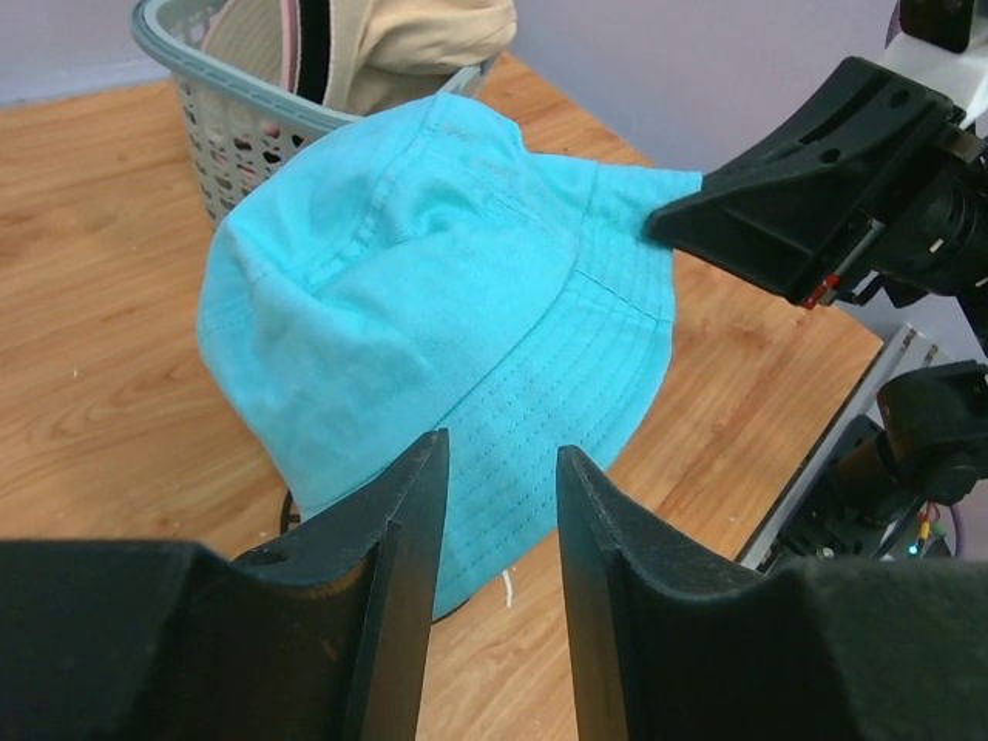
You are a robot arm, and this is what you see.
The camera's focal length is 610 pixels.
direction to move the basket at pixel (249, 127) to reach the hat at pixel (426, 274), left or right: right
In this shot, the vertical image direction of the basket at pixel (249, 127) with respect to the hat is up.
versus the basket at pixel (249, 127), the hat in camera depth: closer
